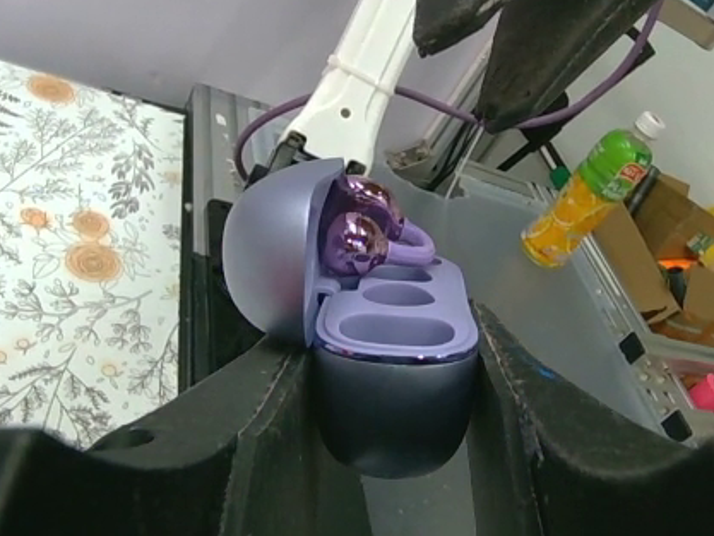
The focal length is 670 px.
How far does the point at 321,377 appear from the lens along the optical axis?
107mm

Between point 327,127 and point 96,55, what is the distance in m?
0.361

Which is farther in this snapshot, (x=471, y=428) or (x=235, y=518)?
(x=471, y=428)

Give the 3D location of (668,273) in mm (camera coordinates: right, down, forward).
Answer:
(953, 16, 1991)

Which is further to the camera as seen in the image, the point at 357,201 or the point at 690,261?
the point at 690,261

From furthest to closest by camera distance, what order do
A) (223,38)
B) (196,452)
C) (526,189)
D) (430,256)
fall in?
1. (526,189)
2. (223,38)
3. (430,256)
4. (196,452)

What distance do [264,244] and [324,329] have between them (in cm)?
1.7

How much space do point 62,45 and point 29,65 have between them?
1.61 inches

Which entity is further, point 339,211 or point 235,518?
point 339,211

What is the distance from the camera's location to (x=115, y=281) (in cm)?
51.0

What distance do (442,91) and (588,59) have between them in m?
0.686

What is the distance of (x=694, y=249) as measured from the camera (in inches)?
81.82

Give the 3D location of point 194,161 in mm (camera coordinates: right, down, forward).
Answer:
(-153, -101, 644)

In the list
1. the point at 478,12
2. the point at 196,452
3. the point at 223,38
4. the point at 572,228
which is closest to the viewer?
the point at 196,452

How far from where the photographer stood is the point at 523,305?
745 millimetres

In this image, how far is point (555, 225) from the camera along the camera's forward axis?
78.8 cm

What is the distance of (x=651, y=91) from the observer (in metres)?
2.426

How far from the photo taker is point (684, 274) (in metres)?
1.959

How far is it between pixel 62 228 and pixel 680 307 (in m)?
1.836

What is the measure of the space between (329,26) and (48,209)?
35.0cm

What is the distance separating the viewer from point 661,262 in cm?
211.3

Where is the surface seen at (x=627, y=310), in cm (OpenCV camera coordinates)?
(34.1, 5.4, 82.8)

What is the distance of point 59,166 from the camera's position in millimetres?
565
